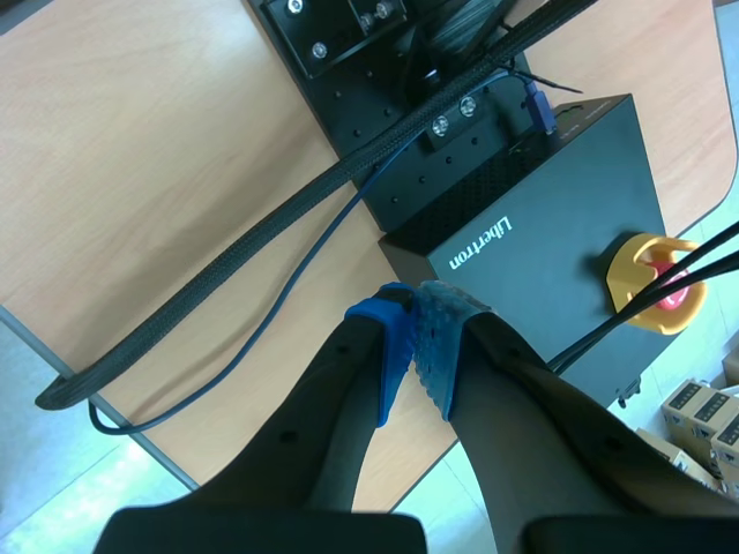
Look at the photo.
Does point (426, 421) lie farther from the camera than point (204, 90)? Yep.
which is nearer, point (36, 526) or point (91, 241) Point (91, 241).
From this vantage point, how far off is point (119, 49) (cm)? 27.4 centimetres.
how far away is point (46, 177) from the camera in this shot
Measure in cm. 27.2 centimetres.
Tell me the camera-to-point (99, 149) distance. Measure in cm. 28.0 centimetres.
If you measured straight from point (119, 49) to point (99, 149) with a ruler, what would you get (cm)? 6.2 centimetres.
